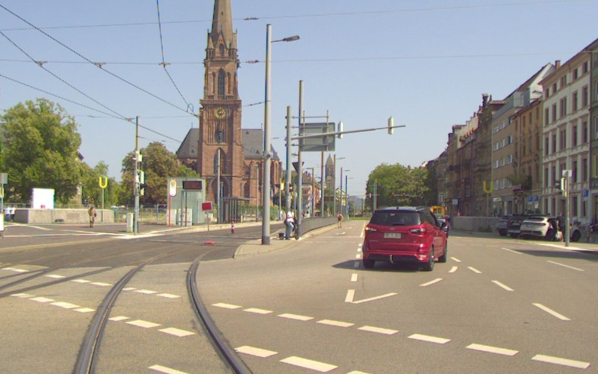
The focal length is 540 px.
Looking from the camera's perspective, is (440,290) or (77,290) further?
(440,290)

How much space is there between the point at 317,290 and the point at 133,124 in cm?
2800

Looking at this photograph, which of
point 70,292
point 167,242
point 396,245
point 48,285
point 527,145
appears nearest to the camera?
point 70,292

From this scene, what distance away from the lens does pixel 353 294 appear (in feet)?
29.7

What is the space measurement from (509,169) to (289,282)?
7356cm

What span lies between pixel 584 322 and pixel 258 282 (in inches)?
208

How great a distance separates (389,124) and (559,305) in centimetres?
2184

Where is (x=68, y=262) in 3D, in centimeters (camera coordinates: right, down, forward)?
(-577, 181, 1296)

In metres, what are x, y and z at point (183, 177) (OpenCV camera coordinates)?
(-9.39, -0.72, 43.01)

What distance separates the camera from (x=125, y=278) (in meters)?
10.2

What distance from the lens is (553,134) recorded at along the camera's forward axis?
6360 centimetres

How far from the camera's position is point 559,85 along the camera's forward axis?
62.3 metres

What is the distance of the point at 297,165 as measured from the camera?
33.1 metres

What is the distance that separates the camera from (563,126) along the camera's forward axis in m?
60.8

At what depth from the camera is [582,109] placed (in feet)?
185

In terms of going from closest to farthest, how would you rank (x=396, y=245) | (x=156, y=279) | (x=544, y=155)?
(x=156, y=279), (x=396, y=245), (x=544, y=155)

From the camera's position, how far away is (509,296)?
30.3 feet

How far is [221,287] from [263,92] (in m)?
14.7

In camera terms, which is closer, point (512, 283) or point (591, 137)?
point (512, 283)

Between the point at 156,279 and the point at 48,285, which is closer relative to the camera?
the point at 48,285

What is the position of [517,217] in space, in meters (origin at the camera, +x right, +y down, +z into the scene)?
(13.69, 1.88, 36.40)

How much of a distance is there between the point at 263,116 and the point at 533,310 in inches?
654

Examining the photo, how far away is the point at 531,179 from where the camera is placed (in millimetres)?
71713
